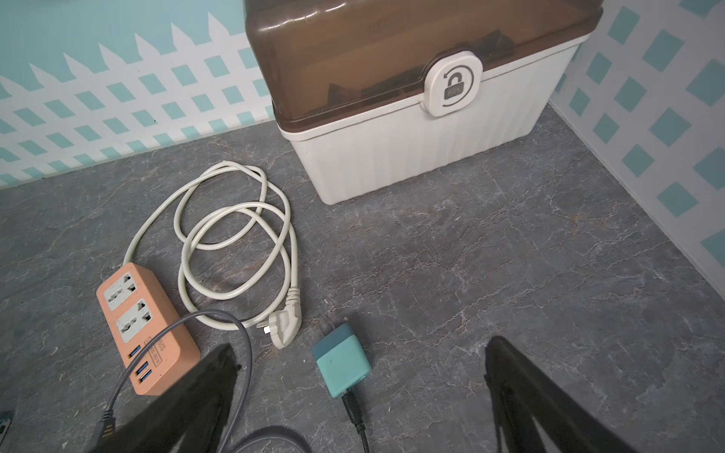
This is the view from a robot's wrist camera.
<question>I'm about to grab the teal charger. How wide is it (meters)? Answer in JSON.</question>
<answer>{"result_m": 0.043}</answer>
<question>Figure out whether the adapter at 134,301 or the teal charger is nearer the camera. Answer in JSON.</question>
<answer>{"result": "teal charger"}</answer>
